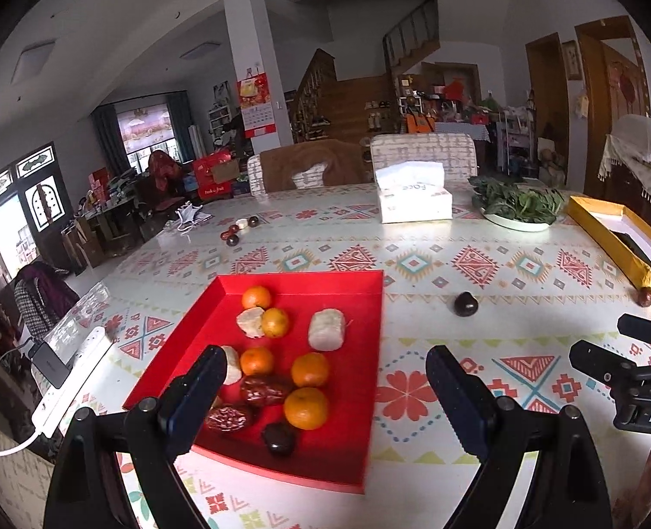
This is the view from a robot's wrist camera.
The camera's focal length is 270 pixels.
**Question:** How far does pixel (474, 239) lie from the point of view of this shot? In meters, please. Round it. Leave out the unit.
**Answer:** 0.39

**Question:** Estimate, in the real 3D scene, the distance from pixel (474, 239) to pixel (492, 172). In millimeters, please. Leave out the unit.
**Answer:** 3692

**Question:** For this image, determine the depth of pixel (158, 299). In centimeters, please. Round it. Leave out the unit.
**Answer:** 40

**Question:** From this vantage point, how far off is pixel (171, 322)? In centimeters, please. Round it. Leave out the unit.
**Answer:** 34

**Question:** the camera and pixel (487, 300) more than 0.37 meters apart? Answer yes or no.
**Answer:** no

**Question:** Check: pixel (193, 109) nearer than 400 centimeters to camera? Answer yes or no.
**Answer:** no

